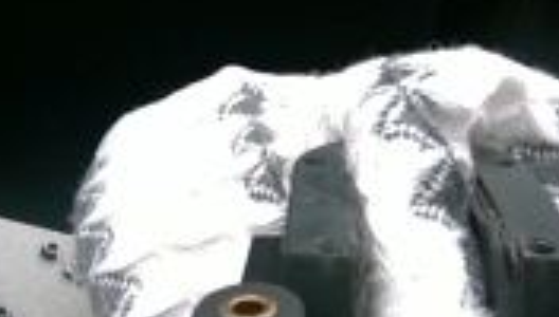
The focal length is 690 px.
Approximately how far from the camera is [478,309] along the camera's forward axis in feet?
0.257

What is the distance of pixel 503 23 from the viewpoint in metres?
1.606

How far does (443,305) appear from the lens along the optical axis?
3.04 inches

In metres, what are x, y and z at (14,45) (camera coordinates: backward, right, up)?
(-1.141, -0.420, 0.180)

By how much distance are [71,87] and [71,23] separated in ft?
0.367

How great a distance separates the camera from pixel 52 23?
1.155 metres

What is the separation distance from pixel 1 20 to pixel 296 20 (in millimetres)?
552

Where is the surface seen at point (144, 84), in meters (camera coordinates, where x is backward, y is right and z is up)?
(-1.288, -0.243, 0.137)

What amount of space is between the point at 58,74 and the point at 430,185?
1188 millimetres

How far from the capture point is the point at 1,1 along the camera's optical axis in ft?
3.618

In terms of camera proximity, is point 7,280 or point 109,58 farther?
point 109,58

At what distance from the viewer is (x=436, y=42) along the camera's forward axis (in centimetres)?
164.9

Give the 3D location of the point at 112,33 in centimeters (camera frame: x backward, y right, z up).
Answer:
(-121.5, -28.3, 21.6)

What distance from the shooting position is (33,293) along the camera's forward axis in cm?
16.3

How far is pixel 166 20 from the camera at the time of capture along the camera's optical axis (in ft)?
4.116

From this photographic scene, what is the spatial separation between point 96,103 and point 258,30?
338mm

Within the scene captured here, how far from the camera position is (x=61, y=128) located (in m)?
1.245

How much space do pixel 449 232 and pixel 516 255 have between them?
0.011 m

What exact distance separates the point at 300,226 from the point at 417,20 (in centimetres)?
157.0
